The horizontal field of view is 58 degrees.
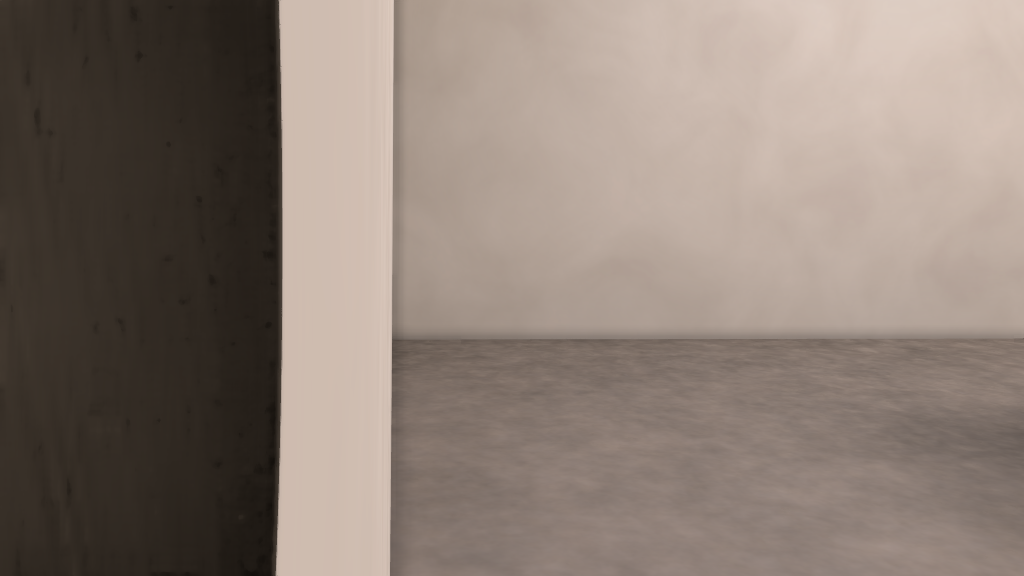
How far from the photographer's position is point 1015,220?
317.3 cm

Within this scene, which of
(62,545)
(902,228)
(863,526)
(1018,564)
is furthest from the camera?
(902,228)

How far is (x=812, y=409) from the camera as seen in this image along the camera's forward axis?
7.383ft

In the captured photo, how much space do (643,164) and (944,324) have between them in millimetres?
1210

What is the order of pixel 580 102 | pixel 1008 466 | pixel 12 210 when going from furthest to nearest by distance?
pixel 580 102 → pixel 1008 466 → pixel 12 210

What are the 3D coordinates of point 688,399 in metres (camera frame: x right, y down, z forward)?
(0.441, 0.279, 2.316)

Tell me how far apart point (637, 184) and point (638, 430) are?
1154mm

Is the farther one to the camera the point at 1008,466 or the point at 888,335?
the point at 888,335

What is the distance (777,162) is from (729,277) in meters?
0.41

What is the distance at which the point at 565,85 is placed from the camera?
9.561ft

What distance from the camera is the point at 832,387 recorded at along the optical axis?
8.116 ft

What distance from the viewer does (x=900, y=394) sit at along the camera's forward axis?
2.42 meters

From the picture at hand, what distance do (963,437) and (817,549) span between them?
0.81 metres

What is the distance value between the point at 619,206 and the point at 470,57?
2.189 ft

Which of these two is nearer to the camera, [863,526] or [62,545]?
[62,545]

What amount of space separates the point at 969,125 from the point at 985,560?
210.4 centimetres

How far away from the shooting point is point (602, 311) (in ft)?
9.96

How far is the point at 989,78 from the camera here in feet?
10.13

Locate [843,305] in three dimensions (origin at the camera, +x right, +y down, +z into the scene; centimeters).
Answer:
(112.4, 5.9, 314.0)

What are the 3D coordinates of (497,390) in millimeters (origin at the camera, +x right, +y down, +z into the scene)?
(-37, 261, 2359)

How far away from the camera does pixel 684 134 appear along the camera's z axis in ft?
9.79

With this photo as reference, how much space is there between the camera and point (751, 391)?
2411 millimetres

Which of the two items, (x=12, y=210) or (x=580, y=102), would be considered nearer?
(x=12, y=210)
